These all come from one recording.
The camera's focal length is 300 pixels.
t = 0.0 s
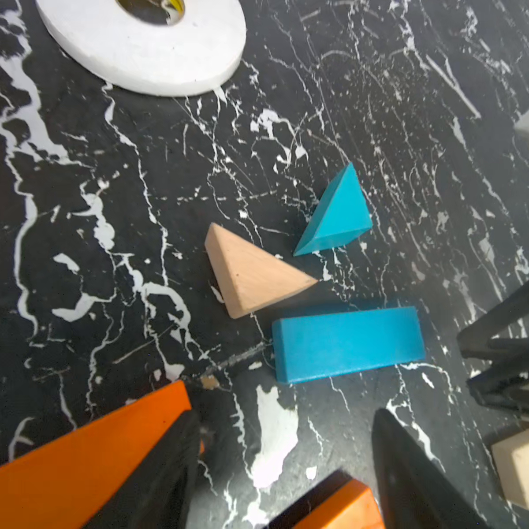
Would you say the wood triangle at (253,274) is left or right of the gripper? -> left
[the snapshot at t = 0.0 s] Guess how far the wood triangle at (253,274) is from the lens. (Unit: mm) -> around 135 mm
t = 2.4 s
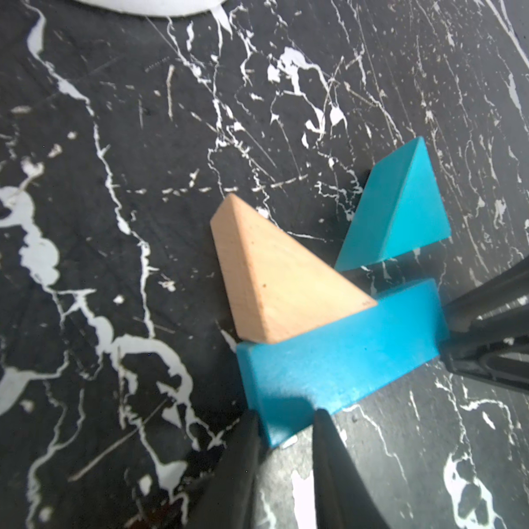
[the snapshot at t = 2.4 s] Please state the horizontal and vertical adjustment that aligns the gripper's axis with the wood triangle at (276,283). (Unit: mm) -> left: 3 mm, then up: 43 mm
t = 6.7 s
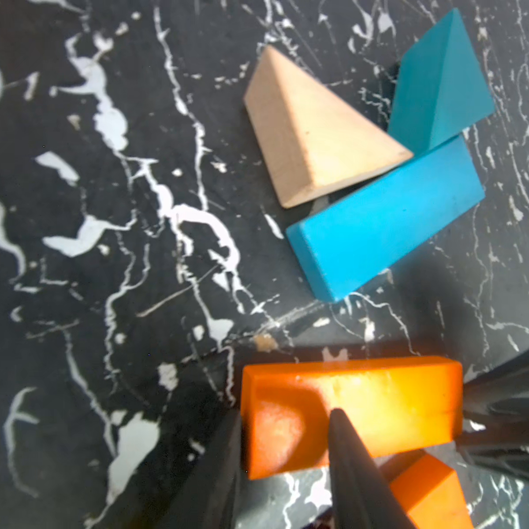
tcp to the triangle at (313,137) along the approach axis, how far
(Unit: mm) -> around 30 mm
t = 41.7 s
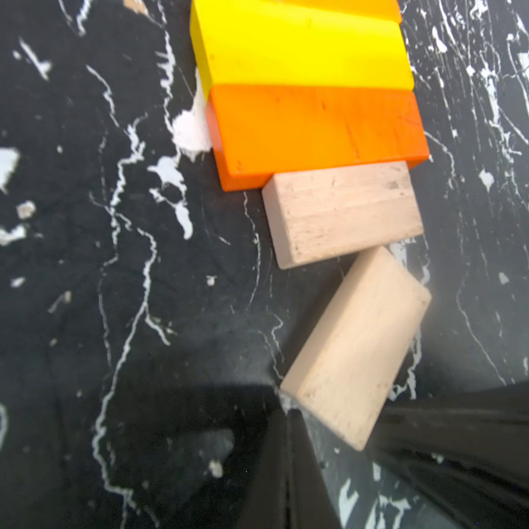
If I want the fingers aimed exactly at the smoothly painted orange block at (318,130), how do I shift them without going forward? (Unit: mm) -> right: 11 mm, then up: 79 mm
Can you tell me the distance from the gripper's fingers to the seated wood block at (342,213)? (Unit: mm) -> around 68 mm
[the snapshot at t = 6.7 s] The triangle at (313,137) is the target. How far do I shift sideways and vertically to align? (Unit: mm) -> right: 7 mm, then up: 78 mm
